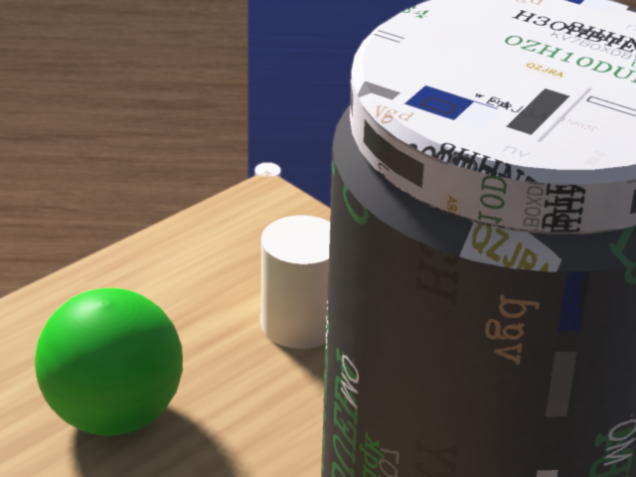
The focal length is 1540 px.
Between the point at (3, 281) and the ball seen at (108, 361), the one more in the foreground is the ball seen at (108, 361).
The cap seen at (295, 281) sits 441 mm from the camera.
Of the point at (462, 429) and the point at (34, 170), the one nearer the lens is the point at (462, 429).
Of the point at (629, 347) and the point at (181, 196), the more distant from the viewpoint is the point at (181, 196).
The range from the camera to the point at (159, 177) is 3156 mm.
